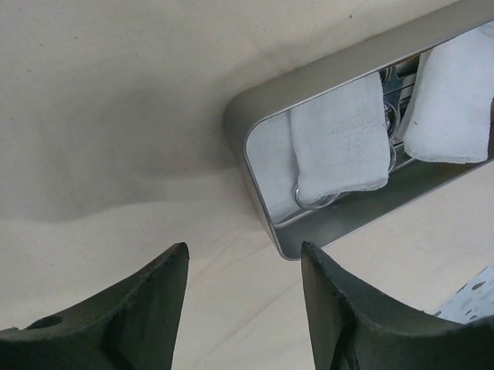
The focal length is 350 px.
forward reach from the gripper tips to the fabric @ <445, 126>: 6.1 centimetres
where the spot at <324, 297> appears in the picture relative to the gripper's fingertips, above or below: below
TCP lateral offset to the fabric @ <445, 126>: right: 10.2 centimetres
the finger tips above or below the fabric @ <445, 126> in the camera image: below
